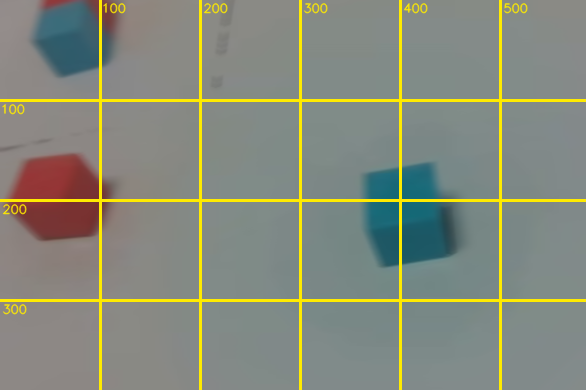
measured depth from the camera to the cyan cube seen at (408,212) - 36.1 cm.
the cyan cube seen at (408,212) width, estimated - 4.7 cm.
